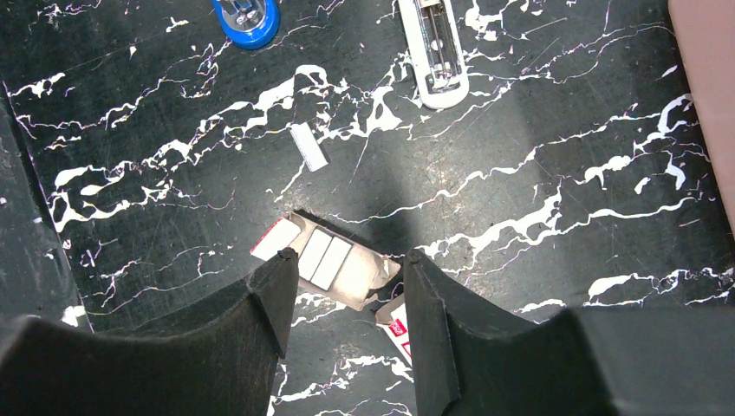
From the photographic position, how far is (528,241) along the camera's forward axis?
234 mm

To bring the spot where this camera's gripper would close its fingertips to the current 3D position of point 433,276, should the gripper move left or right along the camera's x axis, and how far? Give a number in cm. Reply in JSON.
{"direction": "right", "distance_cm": 2.7}

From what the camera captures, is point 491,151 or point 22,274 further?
point 22,274

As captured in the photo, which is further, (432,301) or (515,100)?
(515,100)

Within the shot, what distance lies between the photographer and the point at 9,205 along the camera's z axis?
26.6 cm

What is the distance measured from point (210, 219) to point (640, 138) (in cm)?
27.6

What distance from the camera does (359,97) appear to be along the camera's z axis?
9.39 inches

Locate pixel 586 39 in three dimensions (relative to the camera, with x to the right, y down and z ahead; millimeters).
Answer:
(132, -104, 225)

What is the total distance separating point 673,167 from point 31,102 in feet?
1.384

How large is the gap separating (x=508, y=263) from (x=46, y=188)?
1.042 feet

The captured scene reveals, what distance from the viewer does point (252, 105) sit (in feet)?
0.802

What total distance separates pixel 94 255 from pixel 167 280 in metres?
0.057

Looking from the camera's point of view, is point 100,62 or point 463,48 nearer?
point 463,48

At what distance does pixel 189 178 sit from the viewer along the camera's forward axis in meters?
0.251

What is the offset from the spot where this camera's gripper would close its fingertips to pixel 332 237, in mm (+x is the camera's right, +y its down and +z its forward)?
(-15, -2, 89)

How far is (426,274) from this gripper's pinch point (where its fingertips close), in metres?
0.047

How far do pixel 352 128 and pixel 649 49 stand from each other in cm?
18.5

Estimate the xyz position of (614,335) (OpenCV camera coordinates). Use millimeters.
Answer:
(22, 11, 32)

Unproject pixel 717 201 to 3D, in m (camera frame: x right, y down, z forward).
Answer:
(0.209, -0.006, 0.223)

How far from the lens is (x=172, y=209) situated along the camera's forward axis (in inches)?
9.95

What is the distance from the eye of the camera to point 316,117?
0.241 meters

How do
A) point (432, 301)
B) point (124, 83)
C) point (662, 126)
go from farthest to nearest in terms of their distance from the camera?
point (124, 83)
point (662, 126)
point (432, 301)

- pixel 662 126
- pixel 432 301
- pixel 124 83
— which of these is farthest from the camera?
pixel 124 83

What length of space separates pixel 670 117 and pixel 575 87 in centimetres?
5.8

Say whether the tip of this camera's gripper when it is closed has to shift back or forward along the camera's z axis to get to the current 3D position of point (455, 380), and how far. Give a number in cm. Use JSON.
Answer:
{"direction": "back", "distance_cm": 8.7}

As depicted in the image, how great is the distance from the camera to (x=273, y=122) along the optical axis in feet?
0.800

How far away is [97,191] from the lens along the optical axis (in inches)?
10.11
